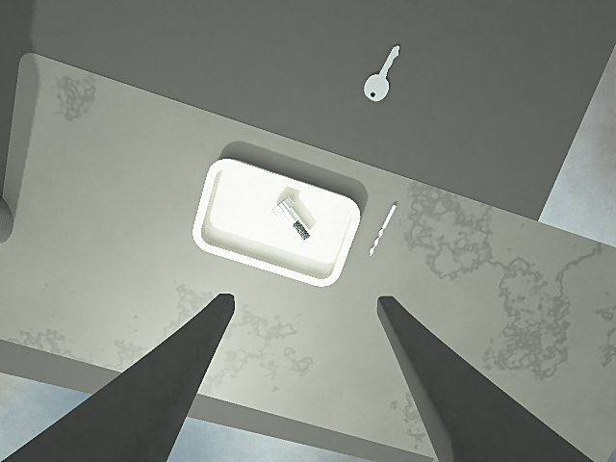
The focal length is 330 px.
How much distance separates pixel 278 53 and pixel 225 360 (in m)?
0.283

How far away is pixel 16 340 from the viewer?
0.323m

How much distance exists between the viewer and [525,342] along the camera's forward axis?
324 mm

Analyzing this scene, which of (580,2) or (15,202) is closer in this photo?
(580,2)

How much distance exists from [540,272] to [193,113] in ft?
1.120

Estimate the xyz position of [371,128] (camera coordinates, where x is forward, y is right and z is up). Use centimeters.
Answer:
(28.2, 5.3, 8.7)

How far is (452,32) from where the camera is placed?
0.266 m

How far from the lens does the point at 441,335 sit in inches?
12.71

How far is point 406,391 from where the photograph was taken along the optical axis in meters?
0.336

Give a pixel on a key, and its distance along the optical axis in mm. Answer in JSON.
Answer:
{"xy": [379, 80], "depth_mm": 271}

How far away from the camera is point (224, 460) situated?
114.3 centimetres

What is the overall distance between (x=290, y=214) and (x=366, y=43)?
0.493ft

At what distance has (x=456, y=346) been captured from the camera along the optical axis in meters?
0.325

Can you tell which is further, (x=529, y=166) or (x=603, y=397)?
(x=603, y=397)

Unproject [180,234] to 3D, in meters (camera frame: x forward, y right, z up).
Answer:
(0.301, -0.115, -0.003)

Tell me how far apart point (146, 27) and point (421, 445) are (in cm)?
46.7

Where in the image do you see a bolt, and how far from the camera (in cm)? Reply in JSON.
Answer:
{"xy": [291, 217], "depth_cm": 28.1}

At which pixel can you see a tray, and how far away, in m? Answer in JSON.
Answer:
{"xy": [270, 238], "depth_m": 0.299}

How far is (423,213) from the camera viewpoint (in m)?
0.297
